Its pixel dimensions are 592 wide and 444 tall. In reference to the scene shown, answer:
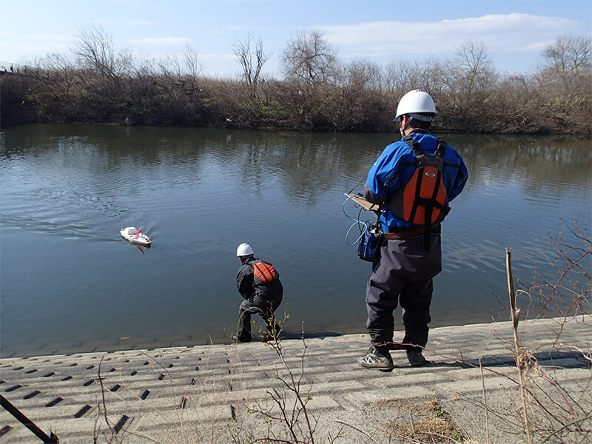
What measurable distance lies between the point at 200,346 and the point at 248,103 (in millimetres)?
36898

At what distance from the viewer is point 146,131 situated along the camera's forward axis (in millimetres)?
33906

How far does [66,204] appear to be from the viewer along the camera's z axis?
41.7ft

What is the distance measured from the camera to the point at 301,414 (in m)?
2.73

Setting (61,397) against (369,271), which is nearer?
(61,397)

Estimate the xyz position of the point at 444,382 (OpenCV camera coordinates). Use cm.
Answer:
(115, 124, 315)

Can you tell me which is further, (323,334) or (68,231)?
(68,231)

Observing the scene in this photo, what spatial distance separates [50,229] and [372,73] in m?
37.5

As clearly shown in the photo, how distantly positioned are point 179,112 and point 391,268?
3914 cm

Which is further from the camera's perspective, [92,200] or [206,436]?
[92,200]

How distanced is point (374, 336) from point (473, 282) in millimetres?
5804

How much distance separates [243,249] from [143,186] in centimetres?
1056

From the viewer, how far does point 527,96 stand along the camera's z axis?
43.2 metres

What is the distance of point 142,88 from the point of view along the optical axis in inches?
1559

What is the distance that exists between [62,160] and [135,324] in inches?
632

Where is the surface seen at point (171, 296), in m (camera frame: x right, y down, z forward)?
(-2.32, 1.38, 7.55)

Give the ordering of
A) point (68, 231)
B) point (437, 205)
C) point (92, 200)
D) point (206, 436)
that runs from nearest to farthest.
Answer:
1. point (206, 436)
2. point (437, 205)
3. point (68, 231)
4. point (92, 200)

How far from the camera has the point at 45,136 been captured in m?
28.0

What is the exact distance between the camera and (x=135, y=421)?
266 cm

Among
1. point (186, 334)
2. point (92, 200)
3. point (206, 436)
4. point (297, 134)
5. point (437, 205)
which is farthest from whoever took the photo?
point (297, 134)

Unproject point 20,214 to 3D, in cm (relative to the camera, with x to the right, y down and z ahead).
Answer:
(-791, -22, 1166)

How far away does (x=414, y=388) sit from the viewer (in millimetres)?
3020

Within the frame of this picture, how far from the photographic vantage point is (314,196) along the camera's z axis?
15070mm
